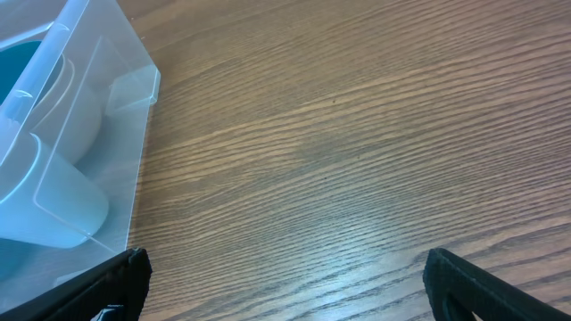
Query: How far up or down in the gripper frame must the TCP shift to be aligned with the container at [82, 93]?
[A] down: 2.2 centimeters
[B] up: 2.2 centimeters
Result: B
Query: How deep is the container at [82, 93] relative to the fingertips, in the gripper's pointing direction?
[A] 16.6 centimeters
[B] 26.6 centimeters
Result: A
Query: Could you work out how far sideways the hand must move to line up with the container at [82, 93]?
[A] right: 16.7 centimeters
[B] left: 16.7 centimeters
Result: B
